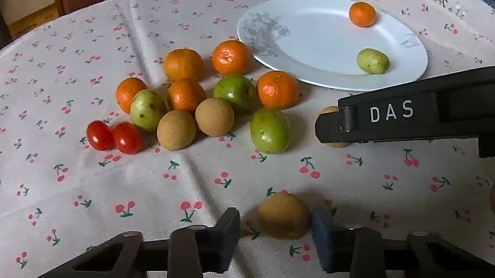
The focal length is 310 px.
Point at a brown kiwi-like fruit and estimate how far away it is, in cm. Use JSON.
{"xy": [284, 216], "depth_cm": 14.9}
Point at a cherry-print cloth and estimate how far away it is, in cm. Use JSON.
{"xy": [52, 185], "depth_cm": 17.8}
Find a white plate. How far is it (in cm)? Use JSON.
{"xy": [318, 71], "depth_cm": 27.0}
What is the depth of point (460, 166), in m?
0.209
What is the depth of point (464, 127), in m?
0.083
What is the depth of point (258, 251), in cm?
16.4
